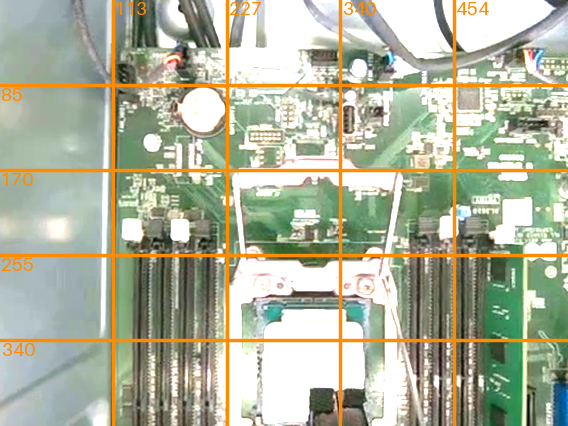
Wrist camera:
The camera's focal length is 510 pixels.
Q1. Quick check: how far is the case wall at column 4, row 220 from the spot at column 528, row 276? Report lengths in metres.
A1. Roughly 0.212 m in a straight line.

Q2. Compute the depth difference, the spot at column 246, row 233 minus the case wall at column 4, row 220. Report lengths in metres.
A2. 0.080 m more distance.

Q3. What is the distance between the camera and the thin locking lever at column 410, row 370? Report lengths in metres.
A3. The thin locking lever at column 410, row 370 sits about 0.227 m away.

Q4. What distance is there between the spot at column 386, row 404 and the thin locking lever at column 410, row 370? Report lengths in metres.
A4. About 0.019 m apart.

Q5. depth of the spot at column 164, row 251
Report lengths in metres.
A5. It's roughly 0.227 m from the lens.

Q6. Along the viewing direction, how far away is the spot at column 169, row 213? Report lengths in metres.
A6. The camera is 0.232 m from the spot at column 169, row 213.

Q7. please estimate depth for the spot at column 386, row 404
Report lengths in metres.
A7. Somewhere near 0.227 m.

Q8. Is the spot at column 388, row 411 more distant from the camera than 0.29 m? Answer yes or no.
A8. No.

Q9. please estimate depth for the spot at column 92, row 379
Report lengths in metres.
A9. It's 0.216 m away.

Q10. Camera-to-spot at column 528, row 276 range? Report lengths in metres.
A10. Maybe 0.229 m.

